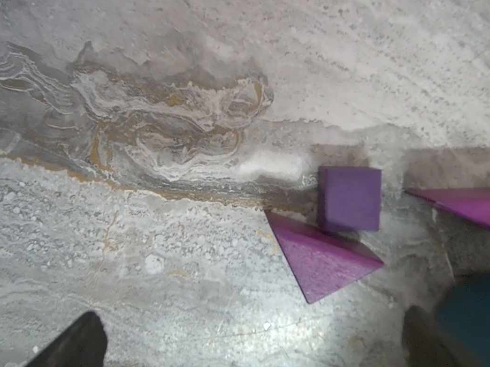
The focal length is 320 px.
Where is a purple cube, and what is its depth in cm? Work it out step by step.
Location: (349, 190)
Edge pixels: (349, 231), (350, 167)
Size in the image = √((350 − 349)² + (231 − 167)²) = 64 px
Real size ≈ 3.0 cm
Distance from the camera = focal length × real size / size in the image = 320 × 3.0 / 64 = 15.0 cm
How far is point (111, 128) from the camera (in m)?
0.164
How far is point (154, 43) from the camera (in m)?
0.164
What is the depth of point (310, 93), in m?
0.169
